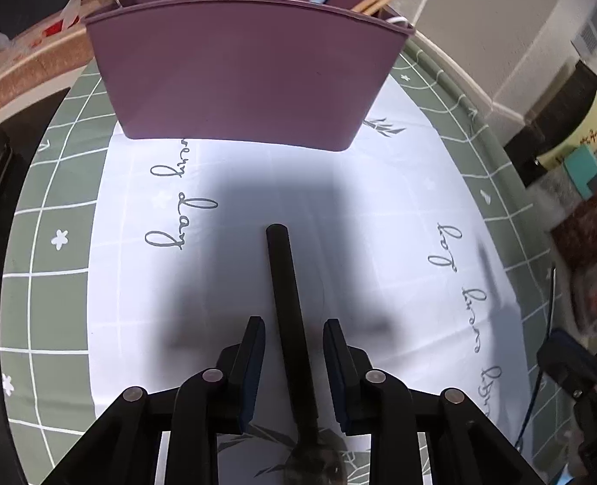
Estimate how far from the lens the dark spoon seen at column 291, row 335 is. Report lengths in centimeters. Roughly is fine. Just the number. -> 13
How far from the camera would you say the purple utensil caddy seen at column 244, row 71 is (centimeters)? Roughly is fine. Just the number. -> 13
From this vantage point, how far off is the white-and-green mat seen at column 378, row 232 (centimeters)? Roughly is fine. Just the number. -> 17
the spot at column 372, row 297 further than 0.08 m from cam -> Yep.
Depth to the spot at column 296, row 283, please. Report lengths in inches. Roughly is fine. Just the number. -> 6
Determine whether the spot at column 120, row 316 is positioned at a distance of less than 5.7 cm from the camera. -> Nope.
